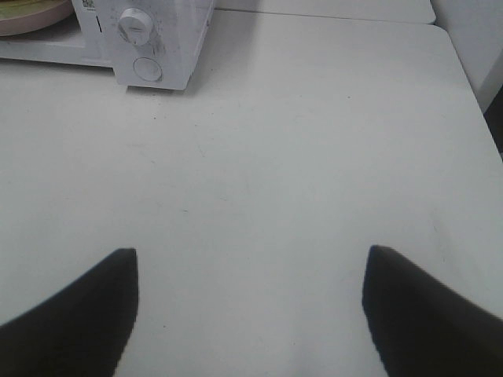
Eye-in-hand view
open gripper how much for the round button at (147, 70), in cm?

3.6 centimetres

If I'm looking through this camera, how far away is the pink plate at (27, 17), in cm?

51.2 centimetres

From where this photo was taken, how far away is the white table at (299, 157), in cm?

47.6 centimetres

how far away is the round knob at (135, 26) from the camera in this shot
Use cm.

43.8 centimetres

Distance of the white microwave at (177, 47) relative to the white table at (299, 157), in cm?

19.8 centimetres

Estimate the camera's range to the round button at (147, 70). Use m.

0.503 metres

